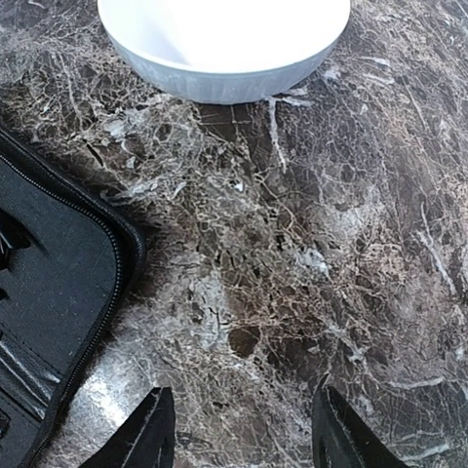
Query: Someone sees this photo directly on a screen. Which half, left or right, should they look at to find the part of the black case at column 29, row 301?
1. right
2. left
Result: 2
Query: Would the black case at column 29, row 301 appear on the right or left if this photo were shown mirrored?
1. right
2. left
Result: 1
